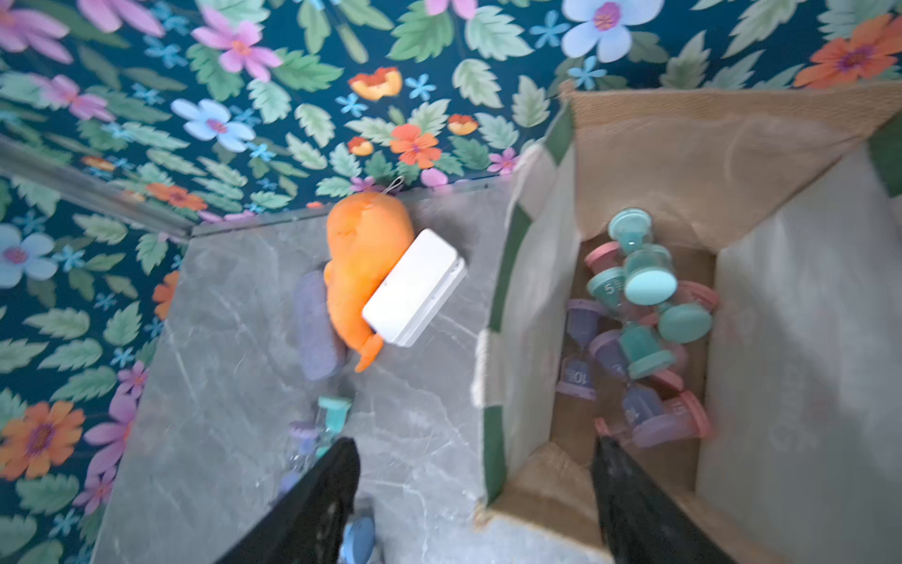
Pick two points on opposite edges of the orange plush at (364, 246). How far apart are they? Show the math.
Physical size ≈ 19.0 cm
Edges: (339, 335), (380, 194)
Size in pixels = √((380 - 339)² + (335 - 194)²) = 147 px
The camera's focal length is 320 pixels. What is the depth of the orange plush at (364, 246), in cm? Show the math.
Distance from the camera = focal length · physical size / size in pixels = 320 · 19.0 / 147 = 41.4 cm
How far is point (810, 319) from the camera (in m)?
0.211
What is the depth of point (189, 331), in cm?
59.2
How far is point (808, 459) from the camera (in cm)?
19.5
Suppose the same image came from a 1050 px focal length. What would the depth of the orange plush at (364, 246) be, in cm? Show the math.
Distance from the camera = focal length · physical size / size in pixels = 1050 · 19.0 / 147 = 135.7 cm
